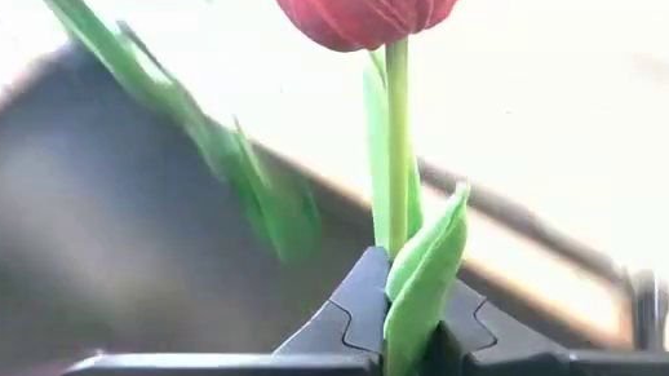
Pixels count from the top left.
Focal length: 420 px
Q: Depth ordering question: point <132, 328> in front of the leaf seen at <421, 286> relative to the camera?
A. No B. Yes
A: A. No
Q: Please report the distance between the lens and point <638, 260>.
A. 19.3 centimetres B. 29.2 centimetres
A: B. 29.2 centimetres
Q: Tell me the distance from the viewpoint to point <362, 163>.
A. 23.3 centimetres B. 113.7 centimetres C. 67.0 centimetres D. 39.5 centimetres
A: D. 39.5 centimetres
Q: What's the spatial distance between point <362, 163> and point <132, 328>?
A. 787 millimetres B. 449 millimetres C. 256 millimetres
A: C. 256 millimetres
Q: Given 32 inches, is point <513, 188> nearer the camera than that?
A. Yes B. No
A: A. Yes
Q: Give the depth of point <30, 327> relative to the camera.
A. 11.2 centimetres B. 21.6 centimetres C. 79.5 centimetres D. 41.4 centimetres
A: D. 41.4 centimetres
